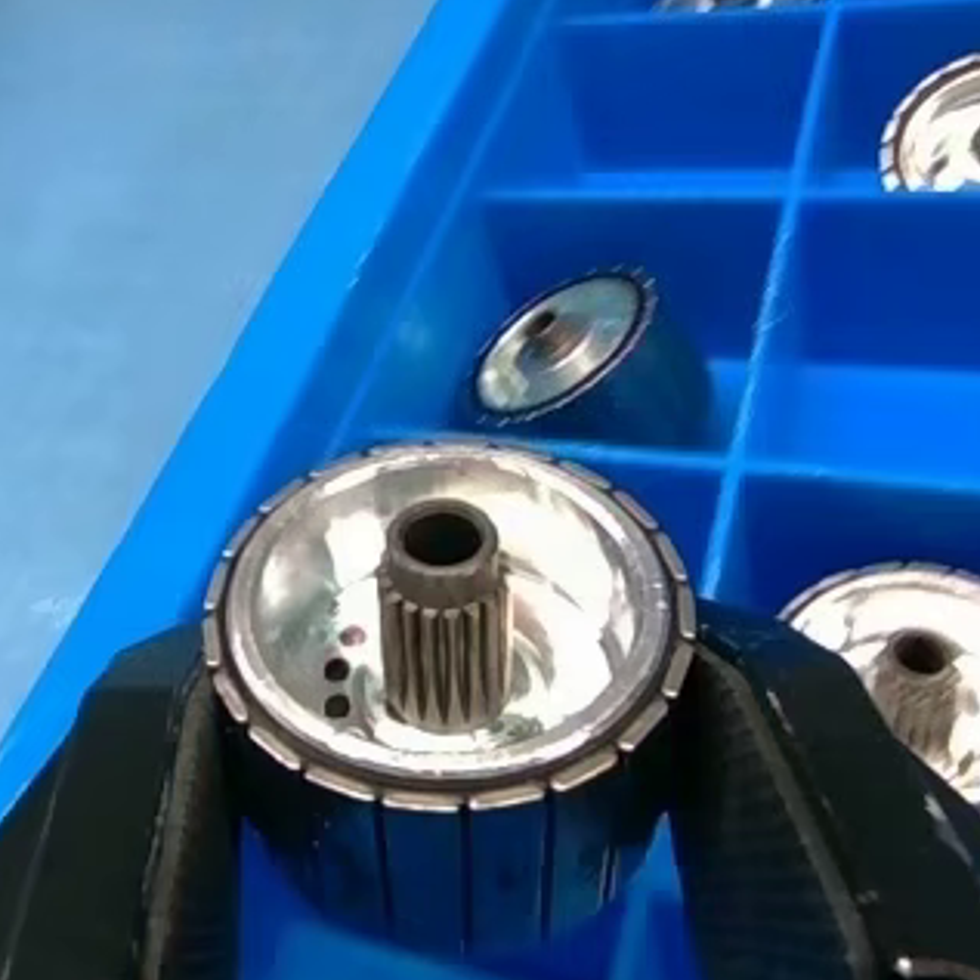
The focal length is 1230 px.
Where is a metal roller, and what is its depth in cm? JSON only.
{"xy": [449, 641], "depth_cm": 8.6}
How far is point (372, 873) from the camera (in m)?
0.09
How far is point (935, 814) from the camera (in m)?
0.07
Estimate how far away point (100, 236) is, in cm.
33.1
